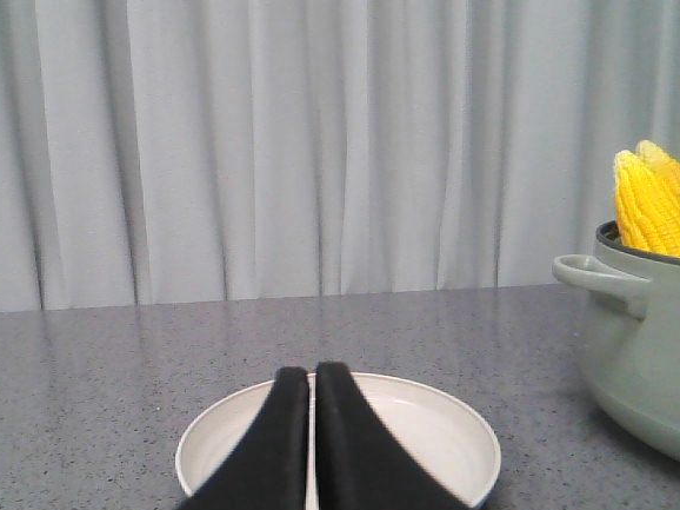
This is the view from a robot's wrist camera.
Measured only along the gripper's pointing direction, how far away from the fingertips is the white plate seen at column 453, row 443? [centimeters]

20.3 cm

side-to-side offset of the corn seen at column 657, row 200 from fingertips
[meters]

right by 0.246 m

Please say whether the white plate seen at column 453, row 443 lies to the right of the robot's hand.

yes

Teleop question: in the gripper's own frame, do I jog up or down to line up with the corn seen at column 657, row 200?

down

